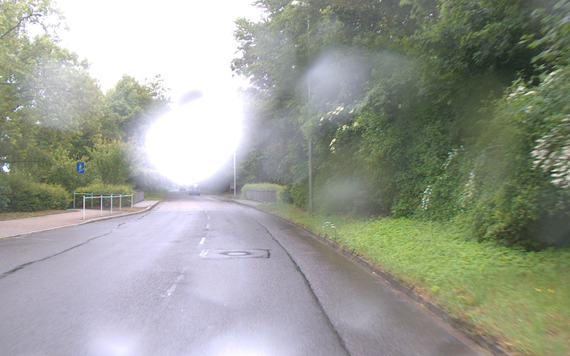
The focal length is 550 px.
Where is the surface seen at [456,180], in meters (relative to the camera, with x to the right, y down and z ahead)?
(4.61, 0.06, 14.85)

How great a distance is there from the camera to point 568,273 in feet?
22.9

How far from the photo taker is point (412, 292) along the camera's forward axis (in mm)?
8202

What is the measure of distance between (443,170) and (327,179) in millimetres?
8339

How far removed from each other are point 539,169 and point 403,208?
26.6ft

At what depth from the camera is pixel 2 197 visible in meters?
25.9

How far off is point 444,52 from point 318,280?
8538mm

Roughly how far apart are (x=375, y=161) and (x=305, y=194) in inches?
450

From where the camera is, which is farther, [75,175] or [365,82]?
[75,175]

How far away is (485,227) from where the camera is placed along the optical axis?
10.4 m

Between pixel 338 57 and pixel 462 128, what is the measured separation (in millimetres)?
5105

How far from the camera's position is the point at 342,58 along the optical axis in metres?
19.0

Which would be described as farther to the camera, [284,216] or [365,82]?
[284,216]

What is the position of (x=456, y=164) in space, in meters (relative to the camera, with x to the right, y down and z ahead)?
(4.67, -0.35, 15.13)

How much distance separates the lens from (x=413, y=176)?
55.1 feet

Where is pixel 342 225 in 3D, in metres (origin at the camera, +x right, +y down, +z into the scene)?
(1.76, 1.39, 16.97)

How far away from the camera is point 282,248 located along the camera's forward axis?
1382 cm

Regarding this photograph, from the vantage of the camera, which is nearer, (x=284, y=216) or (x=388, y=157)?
(x=388, y=157)

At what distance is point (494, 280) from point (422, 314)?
1.18 metres

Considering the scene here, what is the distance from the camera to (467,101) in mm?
15402

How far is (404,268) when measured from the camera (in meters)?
8.81

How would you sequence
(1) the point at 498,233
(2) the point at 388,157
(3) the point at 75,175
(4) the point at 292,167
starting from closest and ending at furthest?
(1) the point at 498,233
(2) the point at 388,157
(4) the point at 292,167
(3) the point at 75,175

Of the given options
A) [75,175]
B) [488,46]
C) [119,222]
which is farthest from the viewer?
[75,175]
